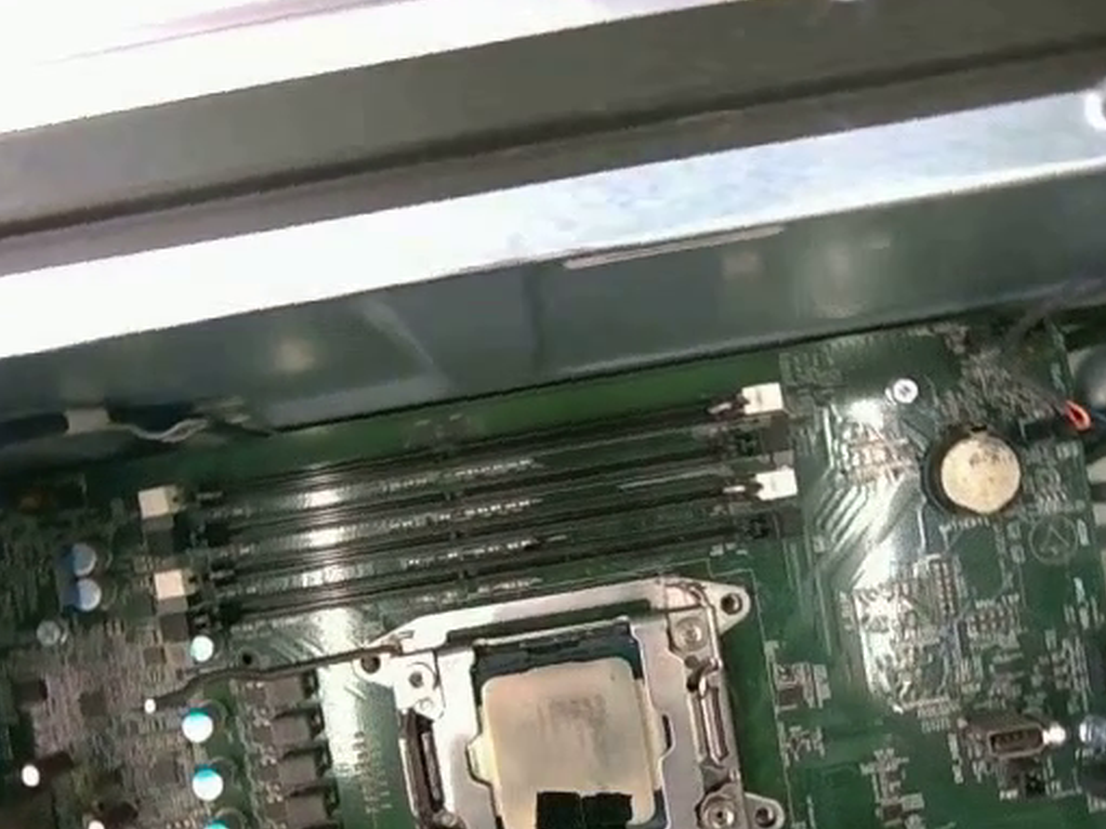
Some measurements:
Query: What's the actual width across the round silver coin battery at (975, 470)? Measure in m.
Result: roughly 0.023 metres
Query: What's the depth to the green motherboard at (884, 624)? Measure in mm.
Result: That's 220 millimetres.
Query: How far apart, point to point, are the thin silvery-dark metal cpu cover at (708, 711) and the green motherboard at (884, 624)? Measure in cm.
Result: Around 5.1 centimetres, point to point.
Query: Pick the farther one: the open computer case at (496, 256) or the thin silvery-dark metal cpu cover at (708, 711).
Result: The thin silvery-dark metal cpu cover.
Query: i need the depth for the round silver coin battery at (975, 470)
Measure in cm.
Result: Its depth is about 21.3 centimetres.
